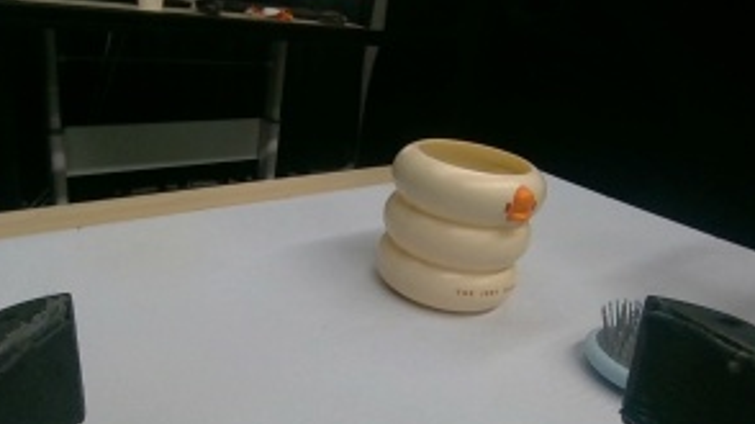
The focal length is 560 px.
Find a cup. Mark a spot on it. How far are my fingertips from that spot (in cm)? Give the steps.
Where the fingertips would meet: at (350, 314), depth ≈ 11.4 cm
Cup: at (460, 224), depth ≈ 35.4 cm
Forward = object depth - fingertip depth = 35.4 - 11.4 = 24.0 cm
Right of the fingertips ≈ 9.0 cm
Down from the fingertips ≈ -4.1 cm
Total distance = √(forward² + right² + down²) = √(24.0² + 9.0² + (-4.1)²) = 26.0 cm
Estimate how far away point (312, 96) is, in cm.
238.8
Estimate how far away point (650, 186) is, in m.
1.248
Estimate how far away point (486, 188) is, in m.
0.342
